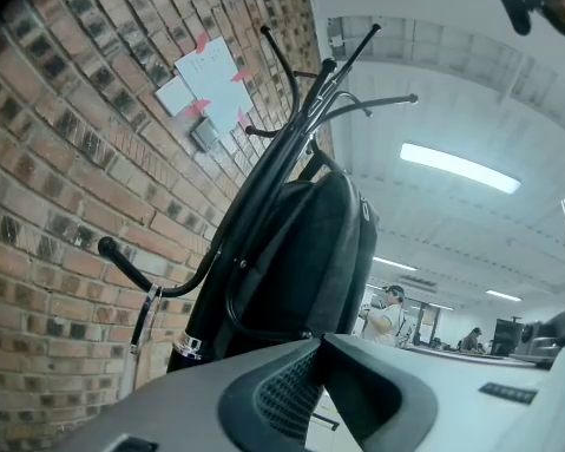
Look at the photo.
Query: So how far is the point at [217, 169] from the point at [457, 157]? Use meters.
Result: Approximately 1.615 meters
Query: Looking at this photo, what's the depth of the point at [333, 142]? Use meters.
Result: Approximately 1.528 meters
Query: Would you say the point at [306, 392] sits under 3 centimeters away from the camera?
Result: No
